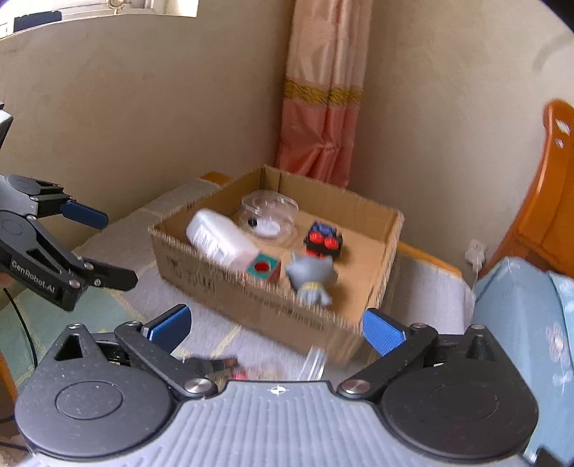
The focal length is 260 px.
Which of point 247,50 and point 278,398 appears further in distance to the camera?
point 247,50

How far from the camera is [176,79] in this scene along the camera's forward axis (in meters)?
0.44

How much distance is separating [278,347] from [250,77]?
666mm

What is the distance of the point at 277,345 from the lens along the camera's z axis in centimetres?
27.7

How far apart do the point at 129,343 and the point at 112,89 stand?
46.3 cm

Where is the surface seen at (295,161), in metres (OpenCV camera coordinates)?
(0.059, -0.273, 0.845)

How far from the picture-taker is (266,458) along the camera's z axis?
0.04 m

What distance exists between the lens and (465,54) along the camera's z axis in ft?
1.93

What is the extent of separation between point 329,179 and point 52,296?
0.87 metres

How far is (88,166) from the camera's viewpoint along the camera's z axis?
1.197ft

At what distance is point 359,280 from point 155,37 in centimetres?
54.7

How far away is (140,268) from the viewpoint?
1.105ft

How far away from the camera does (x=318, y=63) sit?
0.60 m

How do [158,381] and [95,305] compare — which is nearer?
[158,381]

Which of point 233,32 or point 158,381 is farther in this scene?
point 233,32

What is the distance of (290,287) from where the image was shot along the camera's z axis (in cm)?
32.2

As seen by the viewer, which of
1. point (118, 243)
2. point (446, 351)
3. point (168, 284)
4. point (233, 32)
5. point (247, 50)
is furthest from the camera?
point (247, 50)

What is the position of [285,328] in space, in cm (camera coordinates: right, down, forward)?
(0.8, 8.1, 25.1)

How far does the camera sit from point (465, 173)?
826mm

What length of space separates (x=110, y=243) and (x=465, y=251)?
125.2 centimetres

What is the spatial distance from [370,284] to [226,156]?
1.755ft

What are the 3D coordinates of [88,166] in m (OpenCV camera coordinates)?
(-0.329, -0.138, 0.365)

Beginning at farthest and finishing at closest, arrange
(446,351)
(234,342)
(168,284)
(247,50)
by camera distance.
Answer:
(247,50)
(168,284)
(234,342)
(446,351)
